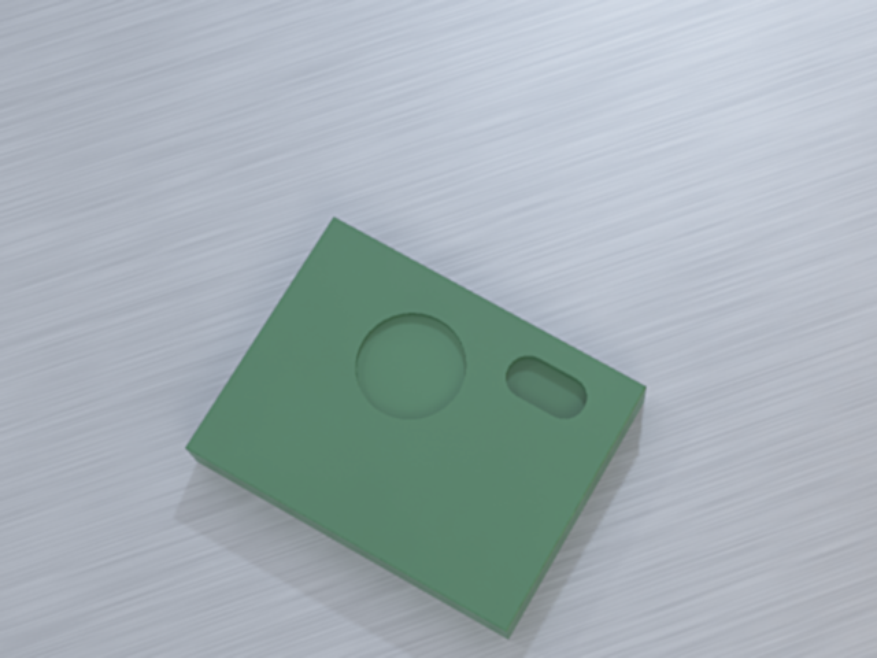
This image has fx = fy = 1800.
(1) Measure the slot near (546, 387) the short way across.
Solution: 15mm
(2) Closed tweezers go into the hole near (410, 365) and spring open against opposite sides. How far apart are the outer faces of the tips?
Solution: 36mm
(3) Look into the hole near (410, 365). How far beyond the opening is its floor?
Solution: 3mm
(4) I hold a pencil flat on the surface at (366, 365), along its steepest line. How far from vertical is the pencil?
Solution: 90 degrees
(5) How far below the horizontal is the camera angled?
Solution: 73 degrees
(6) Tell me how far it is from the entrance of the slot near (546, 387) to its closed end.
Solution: 5mm
